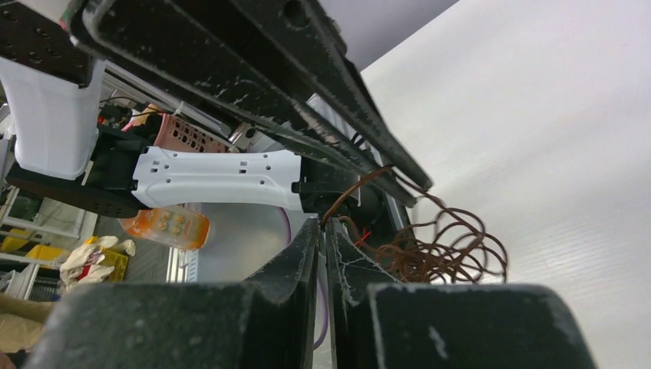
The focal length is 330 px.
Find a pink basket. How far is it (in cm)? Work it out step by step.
Position in the image: (180, 137)
Endpoints: (160, 129), (225, 150)
Apparent size = sqrt((225 - 160)^2 + (150 - 129)^2) = 68 px
Physical size ≈ 13.8 cm
Distance = focal length * physical size / apparent size = 330 * 13.8 / 68 = 67.0 cm
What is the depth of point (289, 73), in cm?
11.3
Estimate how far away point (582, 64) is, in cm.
37.7
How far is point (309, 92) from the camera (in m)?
0.12
